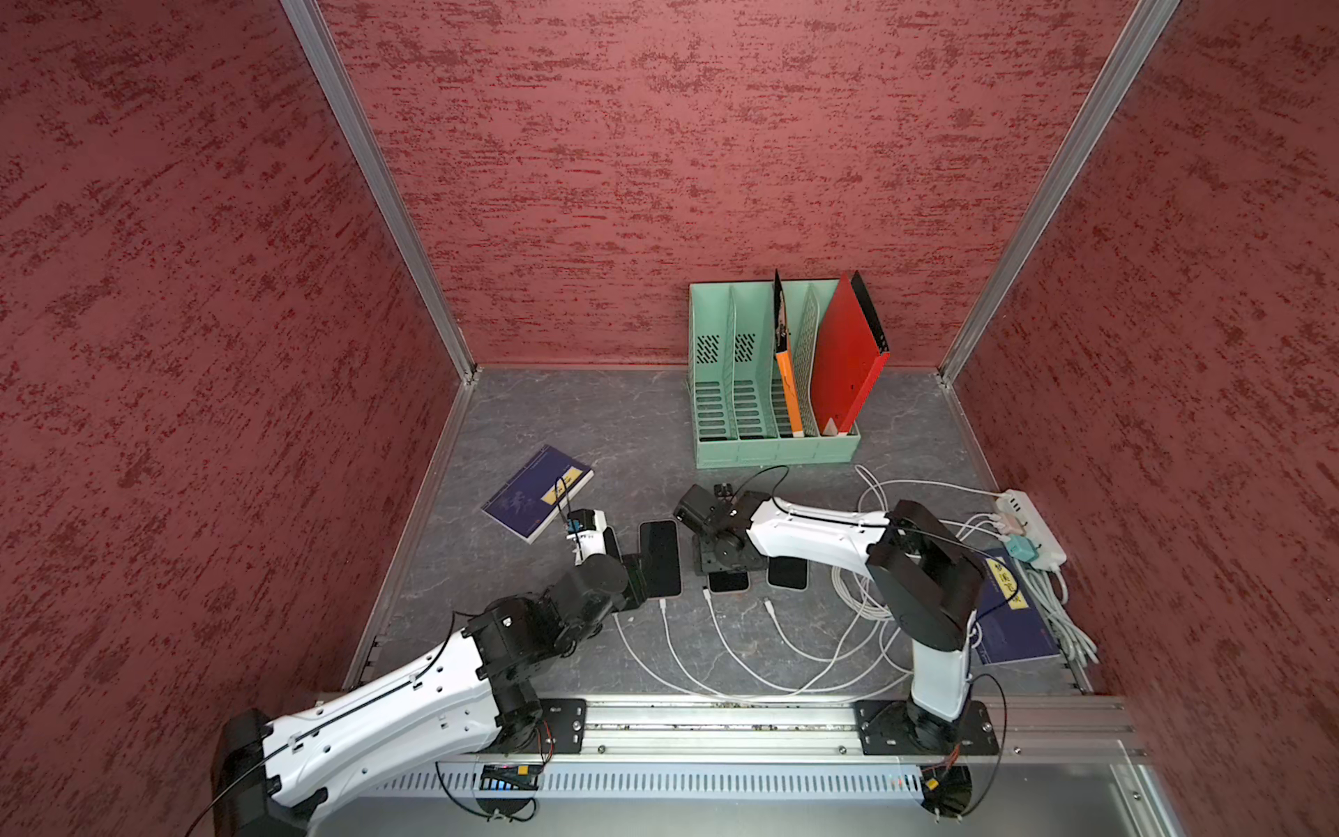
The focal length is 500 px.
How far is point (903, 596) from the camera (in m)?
0.490
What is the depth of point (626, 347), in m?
1.232
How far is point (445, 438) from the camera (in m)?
1.159
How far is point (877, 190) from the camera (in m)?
0.922
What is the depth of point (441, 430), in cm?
116.8
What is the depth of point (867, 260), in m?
1.039
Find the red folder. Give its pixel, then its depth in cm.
(843, 353), 99.9 cm
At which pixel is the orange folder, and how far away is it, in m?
(780, 319), 0.899 m
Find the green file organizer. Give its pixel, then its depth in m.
(740, 409), 1.154 m
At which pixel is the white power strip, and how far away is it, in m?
(1050, 555), 0.900 m
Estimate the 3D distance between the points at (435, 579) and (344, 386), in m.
0.366
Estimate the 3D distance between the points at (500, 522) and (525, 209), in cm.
59.3
